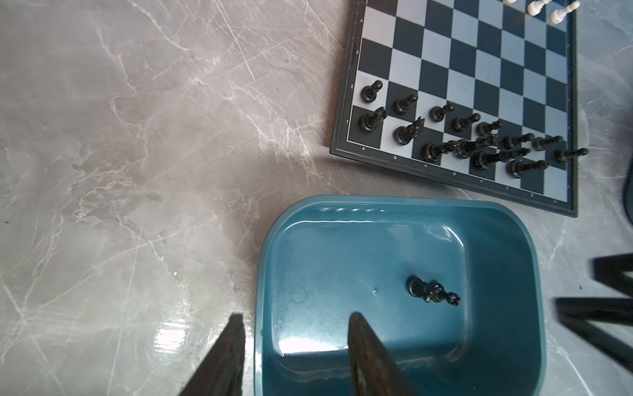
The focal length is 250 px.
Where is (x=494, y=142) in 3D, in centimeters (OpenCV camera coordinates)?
(16.5, -4.9, 24.6)

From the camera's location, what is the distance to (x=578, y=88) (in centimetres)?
38.2

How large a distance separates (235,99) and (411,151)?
0.184m

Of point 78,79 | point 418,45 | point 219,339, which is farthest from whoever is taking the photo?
point 418,45

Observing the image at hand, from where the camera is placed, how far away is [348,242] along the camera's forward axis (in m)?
0.256

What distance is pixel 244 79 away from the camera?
240mm

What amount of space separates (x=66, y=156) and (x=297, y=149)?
198 mm

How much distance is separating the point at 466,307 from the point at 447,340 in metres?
0.039

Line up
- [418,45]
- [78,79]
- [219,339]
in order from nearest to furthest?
1. [219,339]
2. [78,79]
3. [418,45]

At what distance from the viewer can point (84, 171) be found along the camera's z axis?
0.641ft

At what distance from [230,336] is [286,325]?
0.550 ft

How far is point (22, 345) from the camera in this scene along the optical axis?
17.7 centimetres

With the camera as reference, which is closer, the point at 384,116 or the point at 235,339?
the point at 235,339

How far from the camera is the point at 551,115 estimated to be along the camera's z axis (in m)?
0.329

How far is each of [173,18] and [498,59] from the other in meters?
0.366

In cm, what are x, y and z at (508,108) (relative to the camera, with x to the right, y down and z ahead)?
(22.5, -9.9, 30.9)

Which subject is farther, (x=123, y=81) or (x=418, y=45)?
(x=418, y=45)

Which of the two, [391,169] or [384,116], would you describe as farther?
[391,169]

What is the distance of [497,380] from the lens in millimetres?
246

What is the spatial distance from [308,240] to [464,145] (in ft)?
0.613

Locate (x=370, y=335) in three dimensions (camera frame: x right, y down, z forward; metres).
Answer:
(0.017, 0.040, 0.082)

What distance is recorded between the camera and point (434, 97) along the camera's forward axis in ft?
0.914

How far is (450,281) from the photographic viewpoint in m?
0.288
